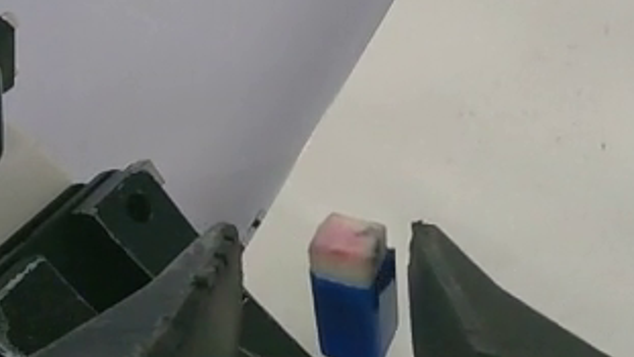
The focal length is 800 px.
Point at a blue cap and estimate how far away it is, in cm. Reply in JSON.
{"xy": [355, 317], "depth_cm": 14.2}
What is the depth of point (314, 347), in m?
0.625
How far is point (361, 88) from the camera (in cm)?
72.8
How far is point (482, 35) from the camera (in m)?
0.641
